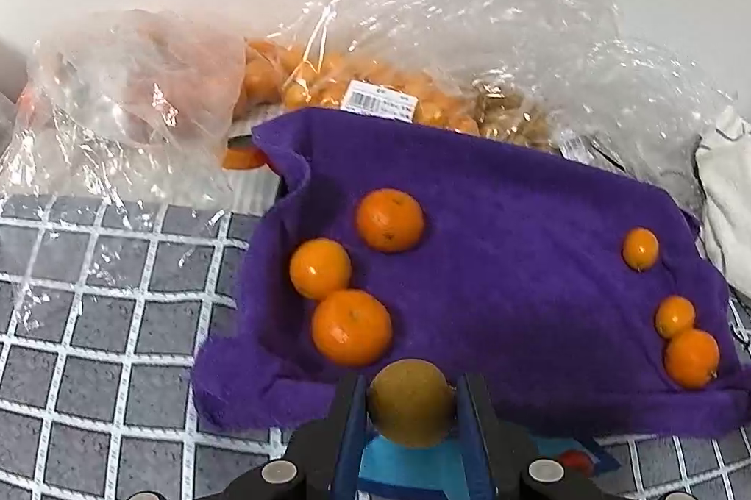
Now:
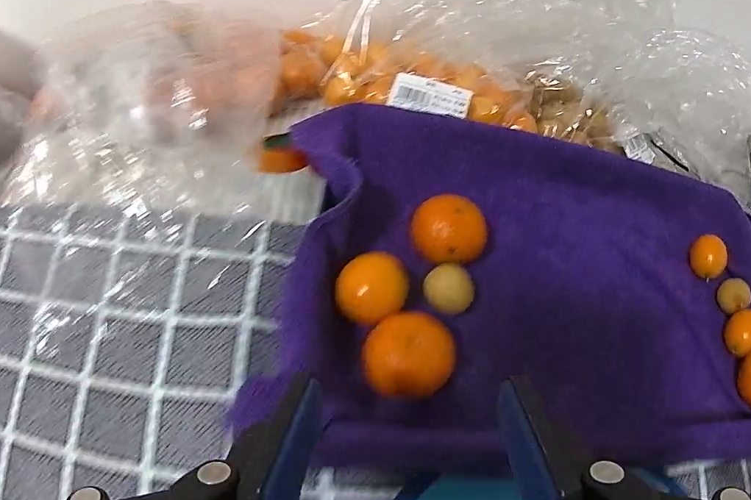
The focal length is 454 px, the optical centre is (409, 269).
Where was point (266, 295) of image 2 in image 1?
[226, 274]
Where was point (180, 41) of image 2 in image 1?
[155, 47]
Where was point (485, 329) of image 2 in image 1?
[422, 306]
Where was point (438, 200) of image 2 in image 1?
[381, 193]
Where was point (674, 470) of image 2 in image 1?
[604, 441]
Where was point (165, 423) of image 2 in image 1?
[135, 386]
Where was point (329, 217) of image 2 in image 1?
[283, 205]
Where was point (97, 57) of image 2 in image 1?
[79, 60]
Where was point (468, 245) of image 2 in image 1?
[405, 233]
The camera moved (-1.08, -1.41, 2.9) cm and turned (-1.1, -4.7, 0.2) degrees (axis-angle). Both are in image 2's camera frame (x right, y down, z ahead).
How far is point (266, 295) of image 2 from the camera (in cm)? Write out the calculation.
Same point in image 1: (226, 274)
Lens distortion: too large to triangulate
Estimated depth ≈ 21.9 cm
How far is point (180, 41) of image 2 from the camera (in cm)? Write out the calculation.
Same point in image 1: (155, 47)
Lens distortion: too large to triangulate
Estimated depth ≈ 24.2 cm
